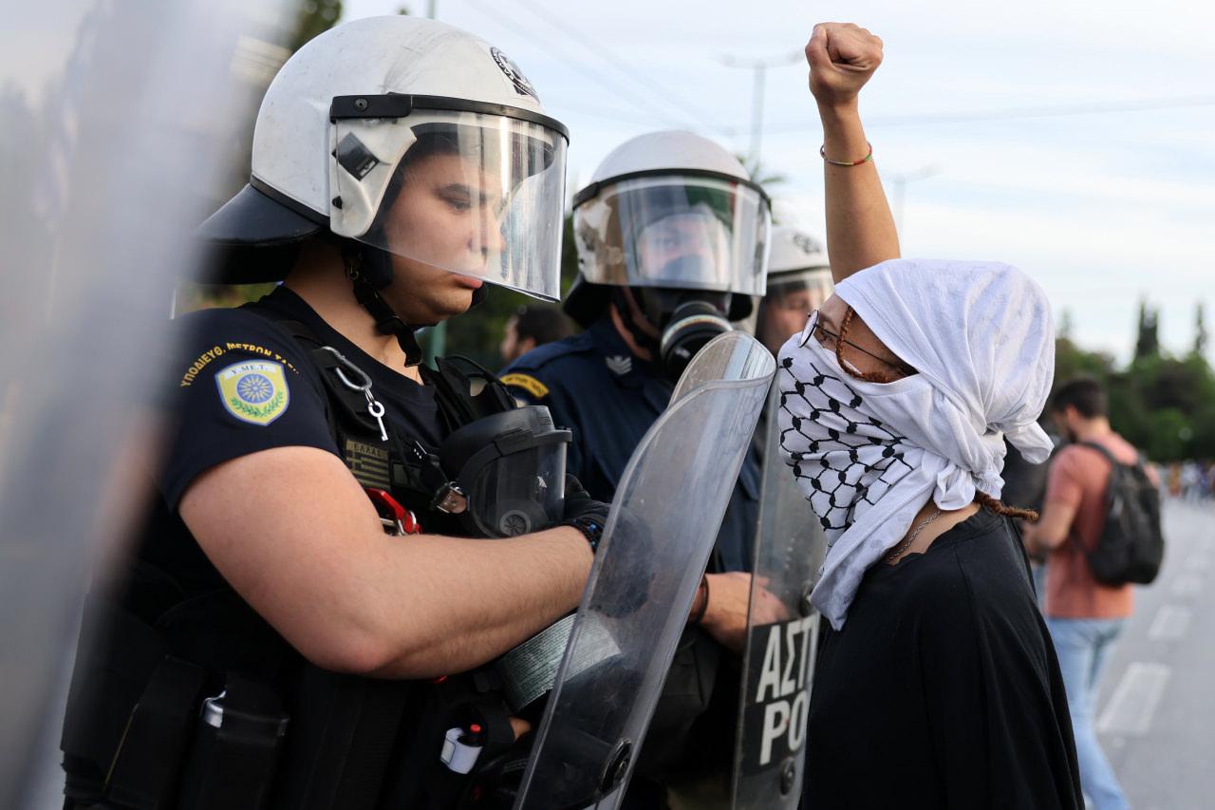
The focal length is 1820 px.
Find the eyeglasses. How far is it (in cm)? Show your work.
Position in the image: (836, 341)
Opposite edges: (807, 326), (919, 372)
Apparent size = √((919 − 807)² + (372 − 326)²) = 121 px
Real size ≈ 14.3 cm
Distance = focal length × real size ÷ apparent size = 1820 × 14.3 ÷ 121 = 215.1 cm
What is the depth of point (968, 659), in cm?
191.3
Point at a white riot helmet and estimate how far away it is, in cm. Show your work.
Position in the image: (384, 140)
Opposite edges: (252, 155), (563, 161)
Apparent size = √((563 − 252)² + (161 − 155)²) = 311 px
Real size ≈ 36.5 cm
Distance = focal length × real size ÷ apparent size = 1820 × 36.5 ÷ 311 = 213.6 cm
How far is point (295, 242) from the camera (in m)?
2.132
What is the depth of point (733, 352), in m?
2.165
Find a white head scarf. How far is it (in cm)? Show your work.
Position in the image: (912, 412)
Opposite edges: (814, 602), (1011, 267)
Apparent size = √((1011 − 814)² + (602 − 267)²) = 389 px
Real size ≈ 44.1 cm
Distance = focal length × real size ÷ apparent size = 1820 × 44.1 ÷ 389 = 206.3 cm
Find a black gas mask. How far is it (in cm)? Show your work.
Position in the image: (508, 471)
Opposite edges: (497, 536), (520, 407)
Apparent size = √((520 − 497)² + (536 − 407)²) = 131 px
Real size ≈ 14.9 cm
Distance = focal length × real size ÷ apparent size = 1820 × 14.9 ÷ 131 = 207.0 cm
